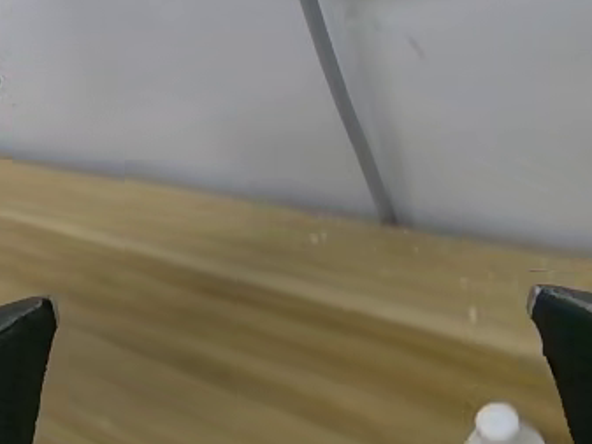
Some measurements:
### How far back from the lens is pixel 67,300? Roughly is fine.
39 centimeters.

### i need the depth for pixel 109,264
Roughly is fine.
41 centimeters.

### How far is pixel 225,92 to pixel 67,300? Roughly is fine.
15 centimeters.

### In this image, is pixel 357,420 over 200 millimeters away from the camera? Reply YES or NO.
YES.

